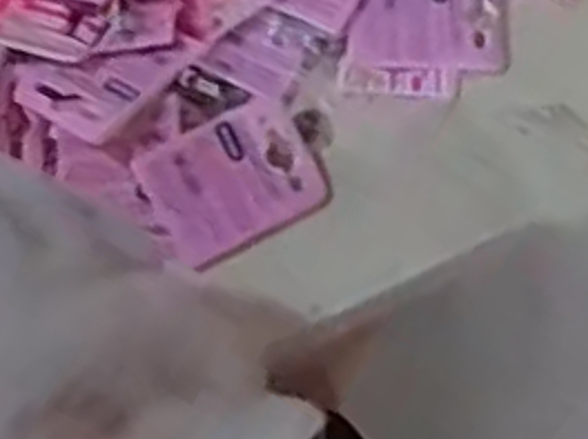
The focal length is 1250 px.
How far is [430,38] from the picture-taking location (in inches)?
19.41

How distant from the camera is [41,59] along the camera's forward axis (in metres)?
0.48

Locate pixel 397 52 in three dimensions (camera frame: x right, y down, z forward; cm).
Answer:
(4.1, -6.6, 49.3)

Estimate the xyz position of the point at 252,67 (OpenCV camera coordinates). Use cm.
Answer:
(-1.6, -6.0, 49.0)

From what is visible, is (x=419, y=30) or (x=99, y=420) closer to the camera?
(x=99, y=420)

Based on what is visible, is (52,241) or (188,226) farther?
(188,226)

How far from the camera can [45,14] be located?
0.47 meters

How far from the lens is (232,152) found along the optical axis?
0.47m

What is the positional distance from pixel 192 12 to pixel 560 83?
147 mm

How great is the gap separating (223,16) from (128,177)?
77 mm

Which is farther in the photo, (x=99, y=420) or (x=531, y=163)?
(x=531, y=163)

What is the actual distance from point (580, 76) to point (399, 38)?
72 millimetres

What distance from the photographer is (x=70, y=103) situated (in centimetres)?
46.2

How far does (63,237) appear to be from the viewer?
0.34 meters

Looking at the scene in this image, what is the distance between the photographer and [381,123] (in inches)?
19.43

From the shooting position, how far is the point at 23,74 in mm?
474

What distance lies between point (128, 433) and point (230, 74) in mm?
209

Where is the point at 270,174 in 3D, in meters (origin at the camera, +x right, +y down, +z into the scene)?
(-0.009, -0.017, 0.475)

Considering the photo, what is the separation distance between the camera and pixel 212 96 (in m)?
0.49

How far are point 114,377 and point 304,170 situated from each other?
192 mm

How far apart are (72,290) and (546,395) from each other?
99.2 centimetres
